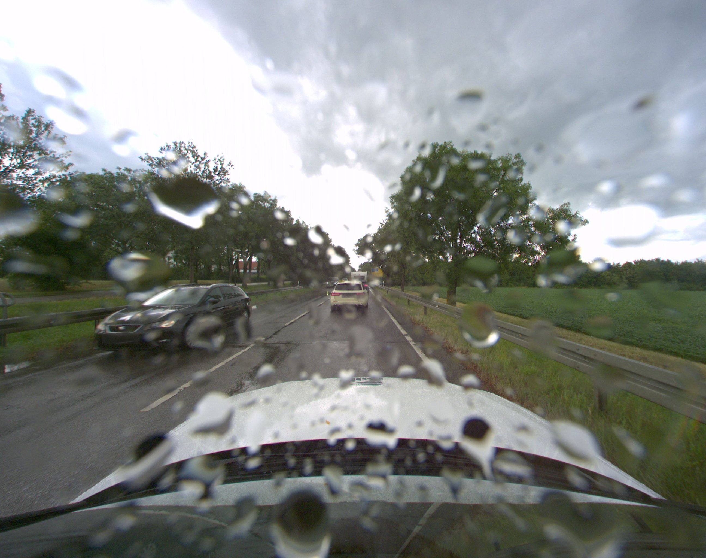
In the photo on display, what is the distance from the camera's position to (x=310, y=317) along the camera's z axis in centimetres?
1096

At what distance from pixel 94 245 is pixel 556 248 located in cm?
3688

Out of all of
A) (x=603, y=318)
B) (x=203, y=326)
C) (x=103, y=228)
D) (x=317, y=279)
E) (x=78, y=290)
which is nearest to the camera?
(x=203, y=326)

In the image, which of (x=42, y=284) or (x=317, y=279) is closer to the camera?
(x=42, y=284)

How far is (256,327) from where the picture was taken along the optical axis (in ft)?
28.2

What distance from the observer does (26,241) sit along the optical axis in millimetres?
20744

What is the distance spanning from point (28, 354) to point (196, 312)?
3094 millimetres

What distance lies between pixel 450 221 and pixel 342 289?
6567 mm

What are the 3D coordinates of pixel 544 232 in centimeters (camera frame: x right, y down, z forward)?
(886, -212, 1255)

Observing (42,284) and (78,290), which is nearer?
(42,284)

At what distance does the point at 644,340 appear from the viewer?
1116 centimetres

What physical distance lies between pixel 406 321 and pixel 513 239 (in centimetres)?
637

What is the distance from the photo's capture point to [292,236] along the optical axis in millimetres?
40104

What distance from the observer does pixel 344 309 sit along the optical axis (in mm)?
12081

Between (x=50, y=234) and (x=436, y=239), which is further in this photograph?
(x=50, y=234)

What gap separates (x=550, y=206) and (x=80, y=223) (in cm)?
3648

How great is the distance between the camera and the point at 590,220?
1327 cm

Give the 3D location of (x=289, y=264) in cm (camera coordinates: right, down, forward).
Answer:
(-1219, -226, 4711)

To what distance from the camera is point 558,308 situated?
22.7 meters

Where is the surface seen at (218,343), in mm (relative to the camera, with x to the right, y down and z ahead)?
(-3540, 1649, 6721)

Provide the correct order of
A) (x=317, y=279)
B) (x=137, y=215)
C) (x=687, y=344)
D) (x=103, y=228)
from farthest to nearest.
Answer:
(x=317, y=279), (x=103, y=228), (x=137, y=215), (x=687, y=344)

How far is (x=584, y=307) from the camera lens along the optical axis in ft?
77.6

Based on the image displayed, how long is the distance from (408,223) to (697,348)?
39.5 ft
